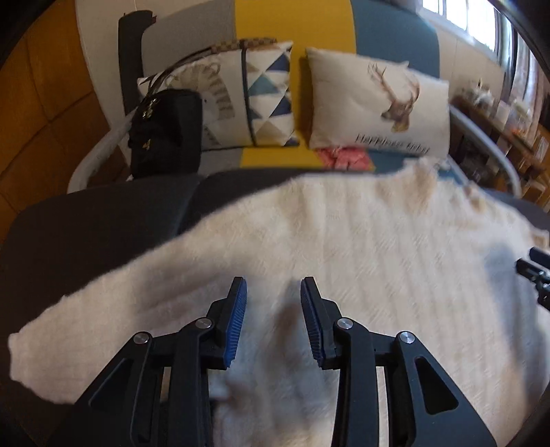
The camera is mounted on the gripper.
1. Which of the two, the sweater at (361, 261) or the dark cushion at (103, 220), is further from the camera? Use a full sentence.
Of the two, the sweater at (361, 261) and the dark cushion at (103, 220), the farther is the dark cushion.
2. Compute the depth of point (242, 219) in camera coordinates. I need it in centimeters. Roughly is fine. Tell me briefly.
Looking through the camera, point (242, 219) is about 15 centimetres away.
3. If you stretched a string from the sweater at (361, 261) straight to the dark cushion at (103, 220), how long would it be in centimeters? Roughly is fine. Use a full sentence.
The estimated distance from the dark cushion at (103, 220) to the sweater at (361, 261) is 28 centimetres.
4. What depth would a depth sensor at the camera report for point (163, 305) in centimeters? Roughly is fine. Tell me briefly.
The camera's distance to point (163, 305) comes out to 12 centimetres.
5. Give me the depth of point (235, 178). I need it in centimeters. Roughly is fine. Tell me briefly.
The distance between the lens and point (235, 178) is 23 centimetres.
6. Compute the depth of point (406, 146) in camera coordinates. I need it in centimeters. Roughly is fine. Tell me briefly.
The camera sees point (406, 146) at a depth of 51 centimetres.
7. Distance of point (395, 110) from the lens in centimeters? Roughly is fine. Tell me briefly.
The distance from the camera to point (395, 110) is 45 centimetres.
8. Camera distance of point (241, 113) in centimeters? Roughly is fine. Tell me briefly.
Point (241, 113) has a depth from the camera of 50 centimetres.
